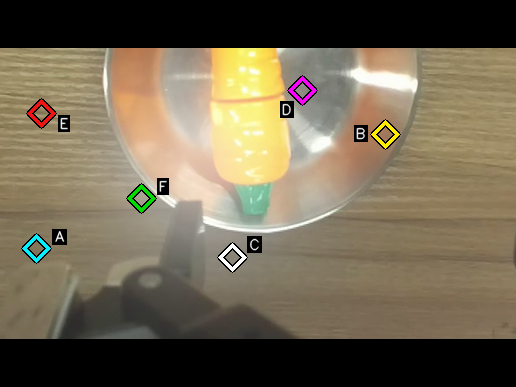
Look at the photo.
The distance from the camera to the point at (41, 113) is 26.7 cm.
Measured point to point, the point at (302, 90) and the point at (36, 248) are 15.2 cm apart.
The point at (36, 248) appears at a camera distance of 28.9 cm.
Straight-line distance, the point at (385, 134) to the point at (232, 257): 10.1 cm.
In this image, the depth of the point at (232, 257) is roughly 30.7 cm.
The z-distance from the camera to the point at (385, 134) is 27.7 cm.
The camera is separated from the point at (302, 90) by 27.8 cm.
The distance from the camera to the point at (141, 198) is 28.8 cm.
